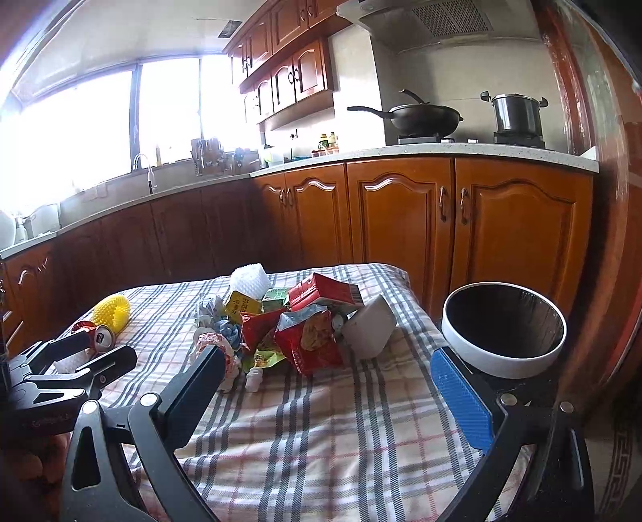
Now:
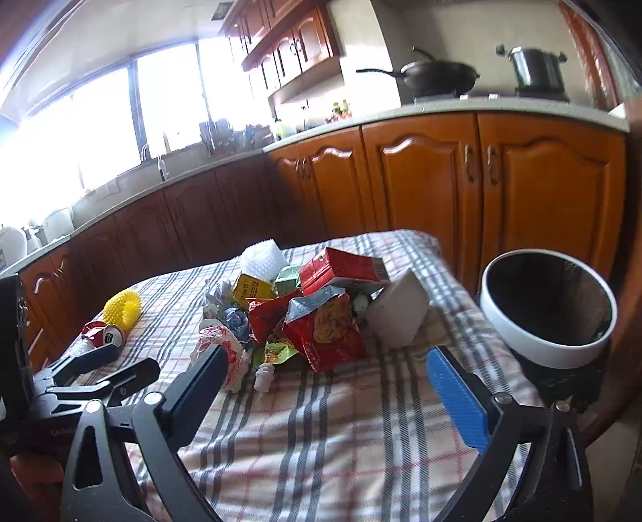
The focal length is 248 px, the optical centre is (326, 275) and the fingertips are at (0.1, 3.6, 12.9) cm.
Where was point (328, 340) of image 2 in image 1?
[311, 348]
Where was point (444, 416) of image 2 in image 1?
[407, 411]
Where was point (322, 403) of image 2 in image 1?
[305, 399]
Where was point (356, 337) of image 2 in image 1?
[333, 348]
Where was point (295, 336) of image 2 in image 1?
[285, 342]
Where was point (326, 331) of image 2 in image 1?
[310, 341]
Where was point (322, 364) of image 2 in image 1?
[306, 367]
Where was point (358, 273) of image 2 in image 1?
[337, 296]
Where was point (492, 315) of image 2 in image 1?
[450, 335]
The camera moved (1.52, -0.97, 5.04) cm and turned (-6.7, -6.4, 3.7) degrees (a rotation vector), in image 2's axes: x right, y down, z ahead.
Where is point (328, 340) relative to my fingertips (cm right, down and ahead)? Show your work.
Same point in image 1: (311, 348)
Lens distortion: too large to triangulate
Depth by eye: about 20.8 cm
Right of the camera: about 0.2 cm
Down from the camera: about 5.6 cm
From the fingertips = (right, down, depth) - fingertips = (0.2, 5.6, 20.8) - (0.1, 3.6, 12.9) = (0.1, 2.0, 7.9) cm
Between the fingers? no
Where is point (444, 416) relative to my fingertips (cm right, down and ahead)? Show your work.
Same point in image 1: (407, 411)
Lens distortion: too large to triangulate
Depth by eye: about 15.1 cm
Right of the camera: about 9.1 cm
Down from the camera: about 10.9 cm
From the fingertips = (right, down, depth) - fingertips = (9.1, 10.9, 15.1) - (0.1, 3.6, 12.9) = (9.0, 7.3, 2.2) cm
Between the fingers? no
